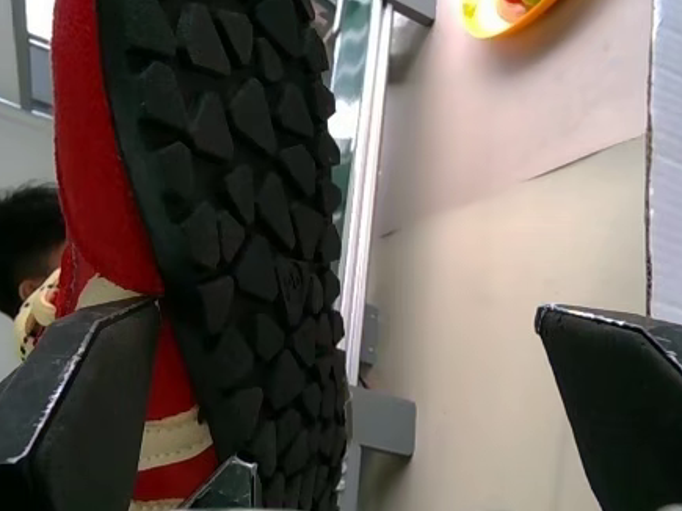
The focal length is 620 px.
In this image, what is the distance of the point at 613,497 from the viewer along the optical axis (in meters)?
0.084

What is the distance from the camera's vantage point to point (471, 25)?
52.7cm

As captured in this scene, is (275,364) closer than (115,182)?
No

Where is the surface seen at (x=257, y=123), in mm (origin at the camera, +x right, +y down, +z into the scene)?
(-18, -28, 132)

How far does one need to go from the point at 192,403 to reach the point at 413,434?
354 mm

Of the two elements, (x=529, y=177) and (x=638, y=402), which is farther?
(x=529, y=177)

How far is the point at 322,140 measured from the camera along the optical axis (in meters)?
0.163

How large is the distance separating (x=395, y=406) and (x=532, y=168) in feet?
0.626

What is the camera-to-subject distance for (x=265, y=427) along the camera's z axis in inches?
5.09

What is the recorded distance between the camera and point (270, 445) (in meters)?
0.130

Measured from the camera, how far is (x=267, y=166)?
14.0 centimetres

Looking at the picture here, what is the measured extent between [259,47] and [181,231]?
0.055 metres

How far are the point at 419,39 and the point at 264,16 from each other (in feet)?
1.821

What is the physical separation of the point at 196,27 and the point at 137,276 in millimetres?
48

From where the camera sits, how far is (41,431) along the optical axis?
59 mm

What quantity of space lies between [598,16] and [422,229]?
7.80 inches

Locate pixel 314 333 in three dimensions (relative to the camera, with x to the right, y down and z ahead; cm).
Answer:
(-0.7, 2.0, 15.8)

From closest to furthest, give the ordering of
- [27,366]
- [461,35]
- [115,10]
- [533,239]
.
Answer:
[27,366], [115,10], [533,239], [461,35]

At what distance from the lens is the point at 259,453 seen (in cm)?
12.5

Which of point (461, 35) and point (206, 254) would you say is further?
point (461, 35)

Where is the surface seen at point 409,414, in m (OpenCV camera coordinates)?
(0.050, 0.115, 0.448)

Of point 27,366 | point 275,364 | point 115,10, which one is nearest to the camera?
point 27,366

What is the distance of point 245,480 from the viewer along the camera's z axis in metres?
0.087
